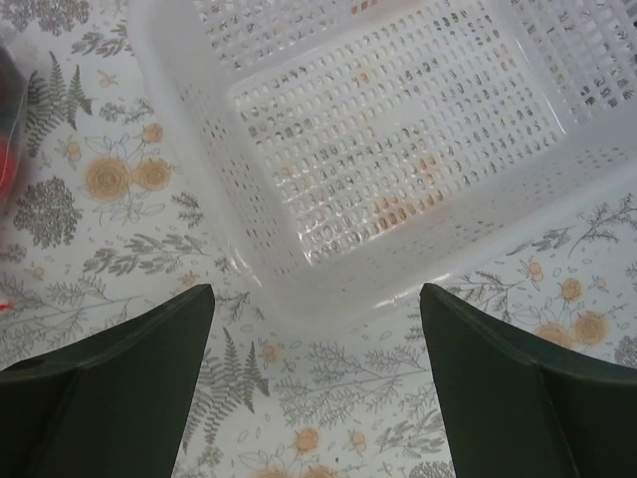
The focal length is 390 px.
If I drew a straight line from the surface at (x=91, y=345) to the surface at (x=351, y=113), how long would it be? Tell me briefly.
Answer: Straight line: 31.9 cm.
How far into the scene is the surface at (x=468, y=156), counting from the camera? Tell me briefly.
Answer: It's roughly 35.9 cm from the lens.
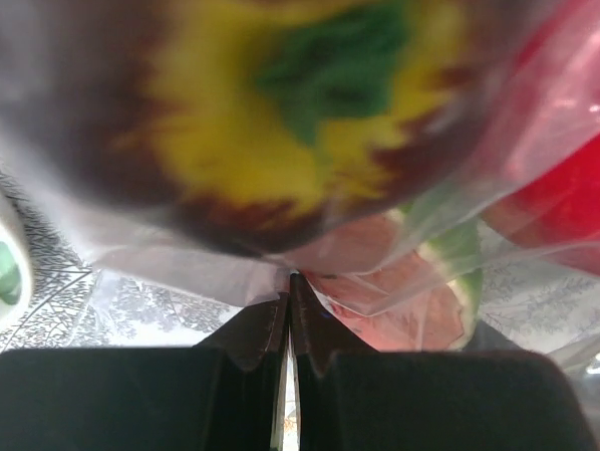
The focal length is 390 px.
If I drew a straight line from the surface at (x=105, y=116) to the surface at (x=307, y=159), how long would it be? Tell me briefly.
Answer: Straight line: 5.9 cm.
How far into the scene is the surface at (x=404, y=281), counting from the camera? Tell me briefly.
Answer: It's roughly 15.3 cm from the lens.
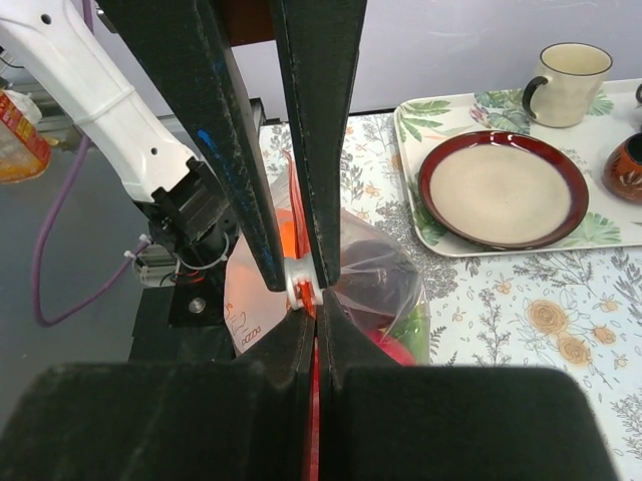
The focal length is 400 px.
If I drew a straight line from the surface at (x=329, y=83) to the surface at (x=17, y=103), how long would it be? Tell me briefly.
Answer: Straight line: 84.1 cm.
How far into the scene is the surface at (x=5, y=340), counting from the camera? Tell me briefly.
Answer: It's roughly 47.2 cm from the lens.
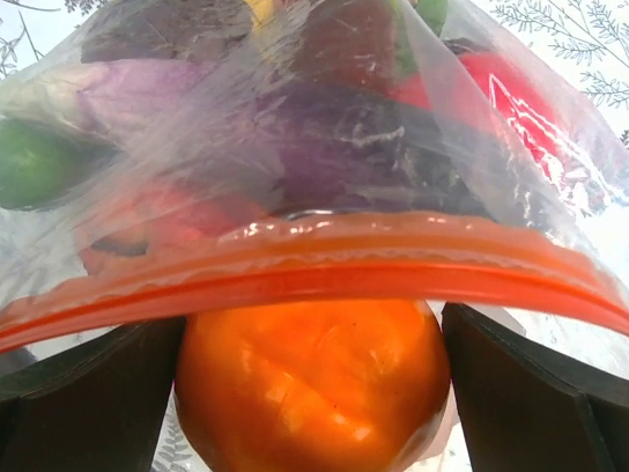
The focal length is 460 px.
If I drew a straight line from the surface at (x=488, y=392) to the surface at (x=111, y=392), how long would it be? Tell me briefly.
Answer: Straight line: 8.7 cm.
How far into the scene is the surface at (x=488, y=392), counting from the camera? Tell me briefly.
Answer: It's roughly 10.8 cm from the lens.
